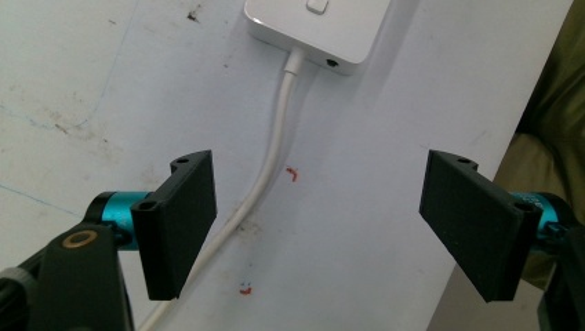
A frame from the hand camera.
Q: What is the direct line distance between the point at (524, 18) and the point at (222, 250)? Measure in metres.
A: 0.288 m
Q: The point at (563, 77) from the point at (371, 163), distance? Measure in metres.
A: 0.325 m
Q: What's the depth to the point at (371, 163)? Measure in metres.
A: 0.226 m
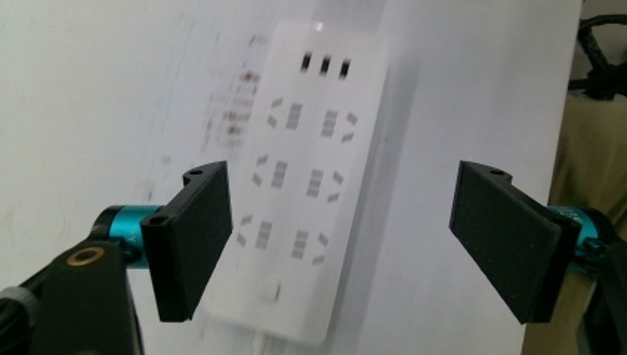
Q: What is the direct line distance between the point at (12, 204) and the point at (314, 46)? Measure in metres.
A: 0.284 m
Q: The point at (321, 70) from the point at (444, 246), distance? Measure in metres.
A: 0.154 m
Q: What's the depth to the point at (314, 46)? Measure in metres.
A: 0.229 m
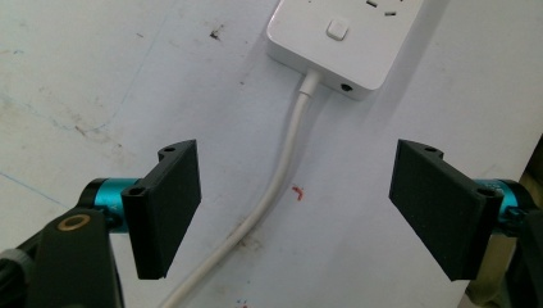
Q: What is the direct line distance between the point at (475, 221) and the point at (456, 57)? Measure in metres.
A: 0.194 m
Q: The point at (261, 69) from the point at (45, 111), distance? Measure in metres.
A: 0.170 m
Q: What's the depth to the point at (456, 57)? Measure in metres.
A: 0.213 m
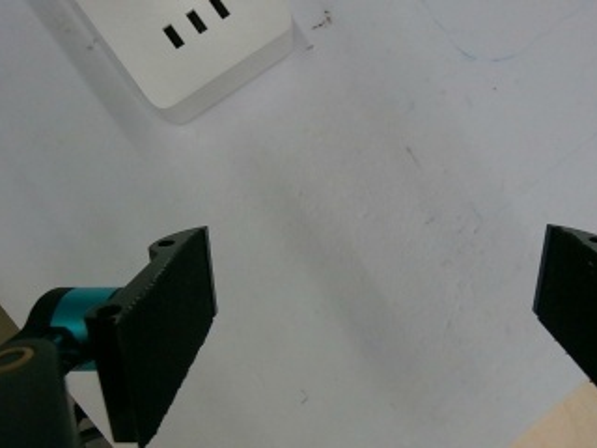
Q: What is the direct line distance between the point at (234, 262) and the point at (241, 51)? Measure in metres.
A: 0.114 m
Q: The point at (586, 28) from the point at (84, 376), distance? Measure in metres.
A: 0.371 m
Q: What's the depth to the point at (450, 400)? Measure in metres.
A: 0.239 m
